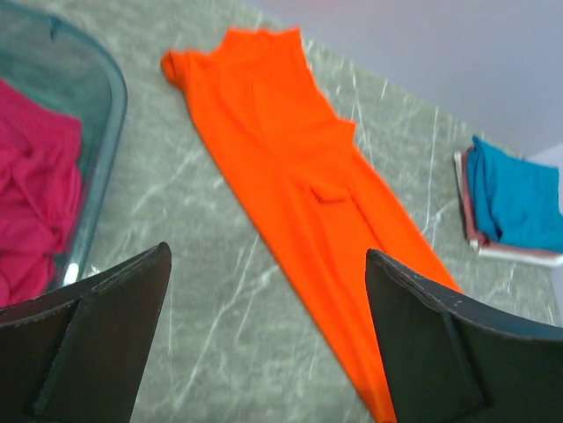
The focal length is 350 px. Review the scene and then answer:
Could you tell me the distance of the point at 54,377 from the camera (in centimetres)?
7.5

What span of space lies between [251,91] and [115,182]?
228mm

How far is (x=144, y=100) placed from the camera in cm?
42.1

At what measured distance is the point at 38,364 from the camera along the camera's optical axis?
0.070m

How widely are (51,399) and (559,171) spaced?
106.7 centimetres

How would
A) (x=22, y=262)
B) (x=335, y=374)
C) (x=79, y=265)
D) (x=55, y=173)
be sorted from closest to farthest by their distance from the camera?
(x=79, y=265)
(x=22, y=262)
(x=55, y=173)
(x=335, y=374)

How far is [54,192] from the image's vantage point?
1.029 feet

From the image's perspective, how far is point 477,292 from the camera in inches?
24.38

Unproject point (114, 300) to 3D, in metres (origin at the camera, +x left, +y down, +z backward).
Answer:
(0.049, 0.025, -0.101)

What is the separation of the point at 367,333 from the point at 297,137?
293 millimetres

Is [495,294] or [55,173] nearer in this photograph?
[55,173]

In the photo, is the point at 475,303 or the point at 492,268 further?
the point at 492,268

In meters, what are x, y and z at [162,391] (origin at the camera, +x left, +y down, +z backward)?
(0.115, 0.174, -0.334)

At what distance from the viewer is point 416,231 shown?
577 mm

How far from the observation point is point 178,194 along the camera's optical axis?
404 millimetres

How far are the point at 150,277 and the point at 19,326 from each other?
0.063 metres

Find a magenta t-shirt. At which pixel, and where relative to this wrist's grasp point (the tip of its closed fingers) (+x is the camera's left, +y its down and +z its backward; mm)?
[35,203], offset (210, -27, -151)

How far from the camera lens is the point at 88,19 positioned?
1.369 ft
